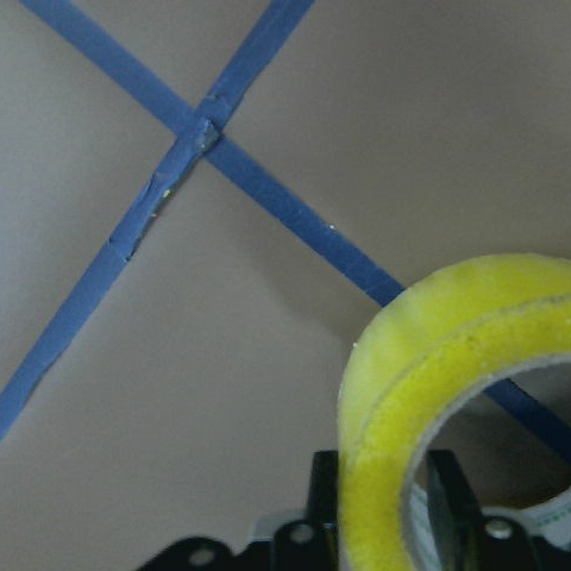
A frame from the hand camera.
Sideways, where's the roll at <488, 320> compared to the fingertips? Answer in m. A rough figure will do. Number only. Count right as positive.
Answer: 0.02
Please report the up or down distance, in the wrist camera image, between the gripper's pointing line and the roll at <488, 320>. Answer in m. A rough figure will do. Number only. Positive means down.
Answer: -0.05
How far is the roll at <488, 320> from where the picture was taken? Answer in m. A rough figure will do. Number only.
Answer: 0.13
